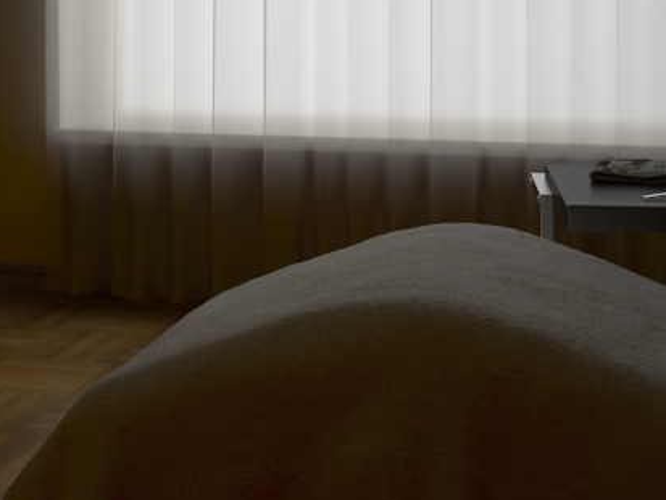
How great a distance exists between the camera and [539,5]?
136 inches

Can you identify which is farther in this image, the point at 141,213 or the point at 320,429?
the point at 141,213

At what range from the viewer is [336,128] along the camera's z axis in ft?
12.0

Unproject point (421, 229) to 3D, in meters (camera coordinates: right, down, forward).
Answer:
(0.14, -0.03, 2.27)

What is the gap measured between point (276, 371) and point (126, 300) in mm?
2249

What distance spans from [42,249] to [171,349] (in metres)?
2.14

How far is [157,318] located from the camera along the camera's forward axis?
3.81 metres

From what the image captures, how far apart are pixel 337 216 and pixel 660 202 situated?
53.1 inches

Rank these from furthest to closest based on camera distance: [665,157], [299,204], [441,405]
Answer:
1. [299,204]
2. [665,157]
3. [441,405]

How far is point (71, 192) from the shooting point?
3815 mm

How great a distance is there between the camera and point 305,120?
12.1ft

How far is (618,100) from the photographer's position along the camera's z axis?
3445 mm

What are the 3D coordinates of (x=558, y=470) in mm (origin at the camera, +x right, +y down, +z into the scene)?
(258, 247, 1749)

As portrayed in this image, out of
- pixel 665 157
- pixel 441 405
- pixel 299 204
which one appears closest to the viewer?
pixel 441 405

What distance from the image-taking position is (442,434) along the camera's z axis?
1763 mm

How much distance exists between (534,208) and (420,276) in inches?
66.3

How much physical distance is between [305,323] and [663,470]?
0.44 metres

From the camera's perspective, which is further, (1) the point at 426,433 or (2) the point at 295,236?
(2) the point at 295,236

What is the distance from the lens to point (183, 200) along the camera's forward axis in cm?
375

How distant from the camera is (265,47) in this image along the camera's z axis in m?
3.62

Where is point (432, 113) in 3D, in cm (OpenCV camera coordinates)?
(25, -34, 355)

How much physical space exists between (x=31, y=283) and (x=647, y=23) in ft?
5.94

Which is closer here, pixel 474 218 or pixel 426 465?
pixel 426 465
